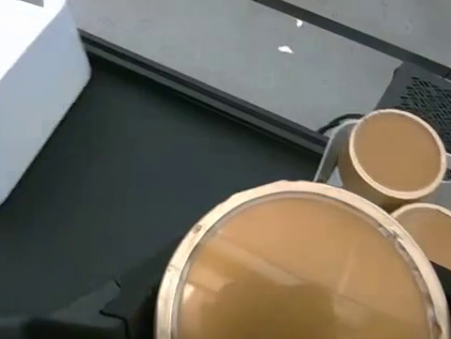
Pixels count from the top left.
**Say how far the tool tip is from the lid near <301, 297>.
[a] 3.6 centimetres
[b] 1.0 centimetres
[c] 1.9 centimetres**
a

